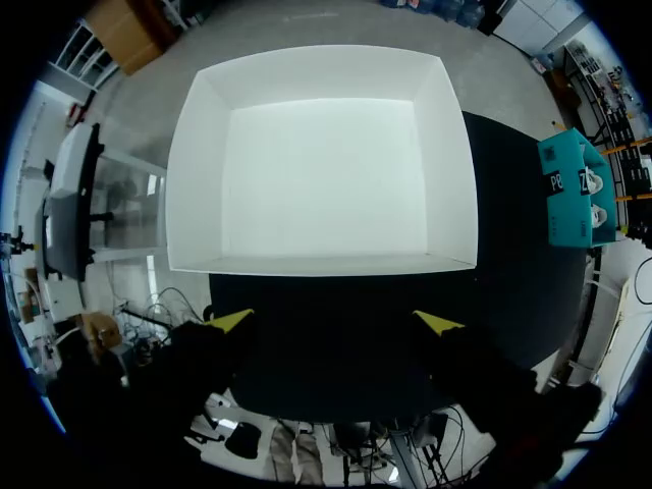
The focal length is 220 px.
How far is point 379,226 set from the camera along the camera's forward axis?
0.350m

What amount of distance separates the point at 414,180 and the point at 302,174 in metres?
0.195

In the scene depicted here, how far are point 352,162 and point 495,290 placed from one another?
1.303 feet

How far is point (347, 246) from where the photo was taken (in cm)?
35.2

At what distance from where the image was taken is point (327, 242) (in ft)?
1.156

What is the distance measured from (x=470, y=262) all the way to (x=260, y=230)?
32.3cm

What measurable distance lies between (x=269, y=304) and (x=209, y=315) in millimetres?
1095

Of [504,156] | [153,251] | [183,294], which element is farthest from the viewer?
[183,294]

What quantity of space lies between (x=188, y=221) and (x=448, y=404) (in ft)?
2.219

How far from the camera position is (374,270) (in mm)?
236

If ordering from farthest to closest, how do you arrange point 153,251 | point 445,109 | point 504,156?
point 153,251 > point 504,156 > point 445,109

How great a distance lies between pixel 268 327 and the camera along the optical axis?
0.359 metres

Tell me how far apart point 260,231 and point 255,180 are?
9.1cm

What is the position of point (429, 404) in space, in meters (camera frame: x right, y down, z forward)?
(0.237, 0.395, 0.359)

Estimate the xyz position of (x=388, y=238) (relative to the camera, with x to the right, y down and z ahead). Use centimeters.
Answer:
(9.7, -0.2, 35.0)

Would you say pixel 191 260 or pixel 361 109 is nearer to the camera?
pixel 191 260

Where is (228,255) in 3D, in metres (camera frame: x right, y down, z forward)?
(-0.183, 0.027, 0.355)

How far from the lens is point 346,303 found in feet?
1.164

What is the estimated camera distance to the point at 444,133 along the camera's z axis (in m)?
0.255

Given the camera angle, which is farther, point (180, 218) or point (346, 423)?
point (346, 423)

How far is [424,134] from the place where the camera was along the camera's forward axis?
0.322m

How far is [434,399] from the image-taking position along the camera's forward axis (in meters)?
0.358

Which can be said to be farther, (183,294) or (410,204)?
(183,294)
